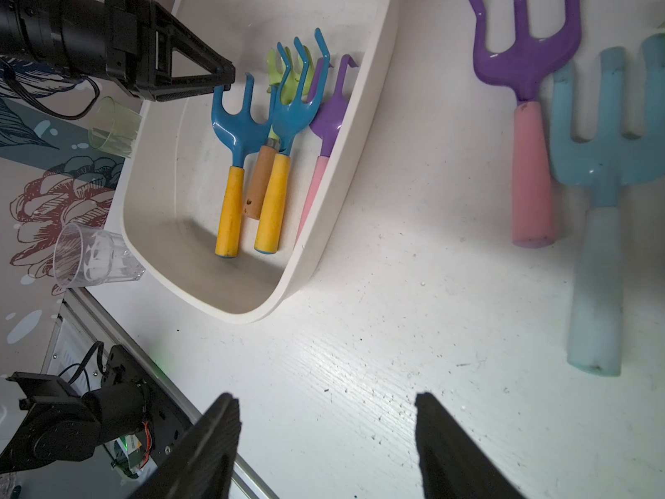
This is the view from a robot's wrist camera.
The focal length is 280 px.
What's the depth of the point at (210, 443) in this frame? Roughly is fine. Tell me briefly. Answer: It's roughly 7 cm from the lens.
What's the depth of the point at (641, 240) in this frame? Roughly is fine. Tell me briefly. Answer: It's roughly 20 cm from the lens.
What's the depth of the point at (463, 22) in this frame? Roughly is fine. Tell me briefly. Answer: It's roughly 26 cm from the lens.
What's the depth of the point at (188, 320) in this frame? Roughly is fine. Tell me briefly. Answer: It's roughly 37 cm from the lens.
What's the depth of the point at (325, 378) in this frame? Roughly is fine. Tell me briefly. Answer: It's roughly 28 cm from the lens.
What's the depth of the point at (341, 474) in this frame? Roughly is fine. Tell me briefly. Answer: It's roughly 26 cm from the lens.
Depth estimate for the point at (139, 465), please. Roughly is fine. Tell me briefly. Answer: 36 cm.
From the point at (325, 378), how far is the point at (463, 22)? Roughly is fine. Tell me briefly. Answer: About 34 cm apart.
